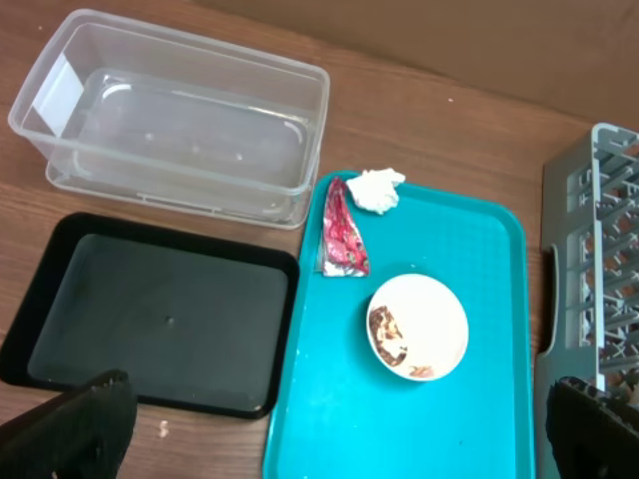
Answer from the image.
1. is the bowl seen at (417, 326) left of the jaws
no
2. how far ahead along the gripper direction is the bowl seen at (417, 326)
13.7 in
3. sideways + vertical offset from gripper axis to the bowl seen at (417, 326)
right 3.5 in, then down 9.7 in
